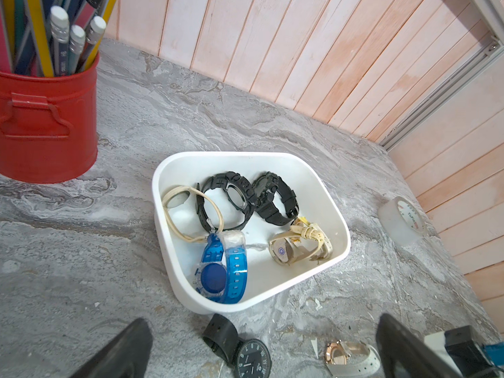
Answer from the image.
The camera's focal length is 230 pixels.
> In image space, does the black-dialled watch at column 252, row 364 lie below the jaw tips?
yes
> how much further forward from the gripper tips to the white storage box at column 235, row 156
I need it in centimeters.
21.9cm
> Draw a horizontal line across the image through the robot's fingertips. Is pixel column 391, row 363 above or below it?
below
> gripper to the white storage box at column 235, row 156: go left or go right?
left
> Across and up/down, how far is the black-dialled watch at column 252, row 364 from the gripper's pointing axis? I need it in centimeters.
left by 1.0cm, down by 15.2cm
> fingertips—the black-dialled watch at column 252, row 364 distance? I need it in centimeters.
16.7cm
